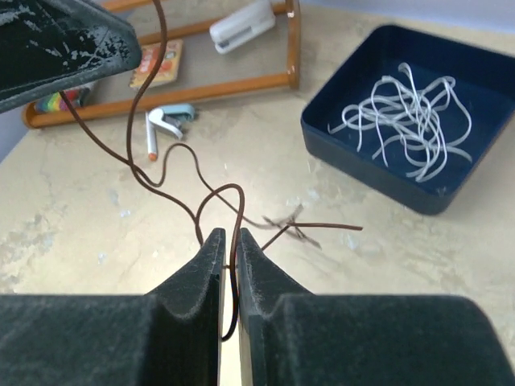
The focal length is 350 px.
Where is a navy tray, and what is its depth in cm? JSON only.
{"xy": [496, 76], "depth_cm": 39.3}
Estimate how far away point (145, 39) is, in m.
0.642
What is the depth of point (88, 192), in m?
0.545
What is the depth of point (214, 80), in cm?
56.5
